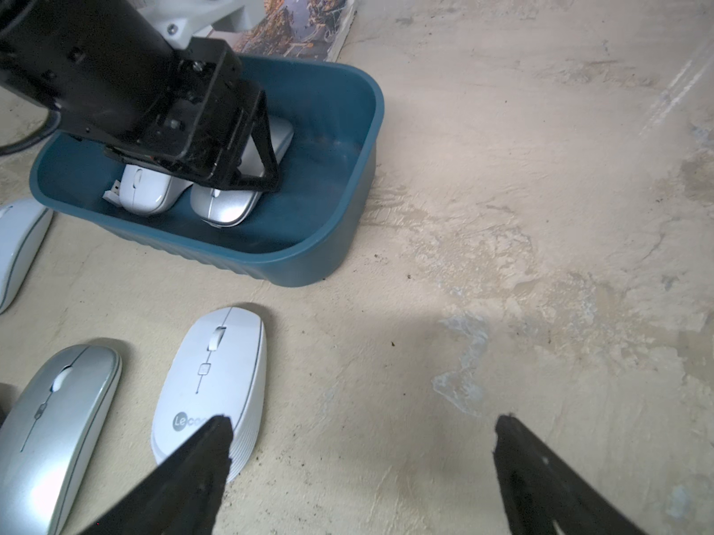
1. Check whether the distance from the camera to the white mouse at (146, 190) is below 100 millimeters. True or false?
False
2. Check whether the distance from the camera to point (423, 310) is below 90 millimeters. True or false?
False
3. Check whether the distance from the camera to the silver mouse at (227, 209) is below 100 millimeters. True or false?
False
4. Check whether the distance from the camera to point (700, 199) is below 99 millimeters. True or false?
False
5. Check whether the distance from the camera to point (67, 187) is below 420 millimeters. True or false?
True
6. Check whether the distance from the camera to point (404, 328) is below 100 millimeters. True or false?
False
